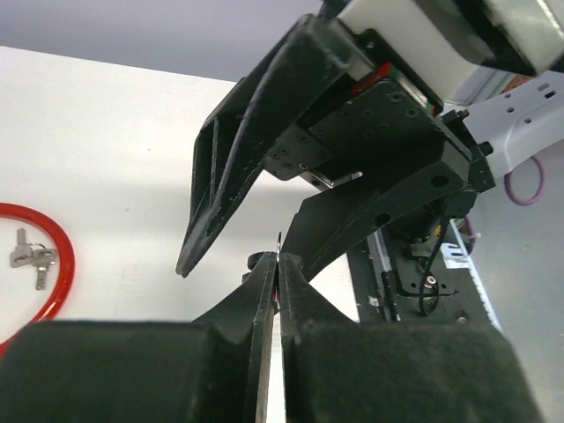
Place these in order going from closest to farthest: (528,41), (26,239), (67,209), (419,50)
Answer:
1. (528,41)
2. (419,50)
3. (26,239)
4. (67,209)

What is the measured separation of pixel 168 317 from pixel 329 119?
24.7cm

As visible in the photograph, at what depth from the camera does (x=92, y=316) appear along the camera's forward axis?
11.83 inches

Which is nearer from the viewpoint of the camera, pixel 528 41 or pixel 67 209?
pixel 528 41

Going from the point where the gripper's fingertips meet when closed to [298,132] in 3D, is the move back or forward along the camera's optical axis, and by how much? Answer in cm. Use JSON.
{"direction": "forward", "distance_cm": 2.1}

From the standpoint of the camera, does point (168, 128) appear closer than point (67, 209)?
No

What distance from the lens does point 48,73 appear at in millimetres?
467

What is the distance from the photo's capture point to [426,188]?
152 millimetres

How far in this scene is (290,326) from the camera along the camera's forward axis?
7.3 cm

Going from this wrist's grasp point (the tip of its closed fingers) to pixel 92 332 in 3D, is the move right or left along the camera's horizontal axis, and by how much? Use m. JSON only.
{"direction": "left", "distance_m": 0.016}

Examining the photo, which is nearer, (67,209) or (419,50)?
(419,50)

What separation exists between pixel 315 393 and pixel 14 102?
0.541 metres

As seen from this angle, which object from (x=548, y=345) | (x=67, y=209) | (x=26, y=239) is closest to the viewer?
(x=26, y=239)

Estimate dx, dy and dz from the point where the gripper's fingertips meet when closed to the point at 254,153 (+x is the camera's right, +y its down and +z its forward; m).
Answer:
(-0.009, -0.044, -0.007)

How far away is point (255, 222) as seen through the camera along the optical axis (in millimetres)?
399

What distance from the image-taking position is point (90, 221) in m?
0.353

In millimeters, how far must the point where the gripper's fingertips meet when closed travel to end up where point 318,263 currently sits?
32

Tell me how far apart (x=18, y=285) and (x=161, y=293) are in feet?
0.404

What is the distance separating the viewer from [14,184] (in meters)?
0.358

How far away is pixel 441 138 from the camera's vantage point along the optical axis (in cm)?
14.6

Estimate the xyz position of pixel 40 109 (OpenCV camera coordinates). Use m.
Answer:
(-0.307, -0.134, 0.425)

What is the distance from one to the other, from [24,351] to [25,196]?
402 mm

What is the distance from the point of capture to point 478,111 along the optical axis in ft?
1.082

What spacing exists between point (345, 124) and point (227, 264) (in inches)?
9.53

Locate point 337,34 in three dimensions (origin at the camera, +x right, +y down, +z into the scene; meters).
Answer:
(0.019, -0.063, 0.118)

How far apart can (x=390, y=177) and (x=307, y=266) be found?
5.9 cm

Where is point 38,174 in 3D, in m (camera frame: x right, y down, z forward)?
(-0.270, -0.046, 0.372)
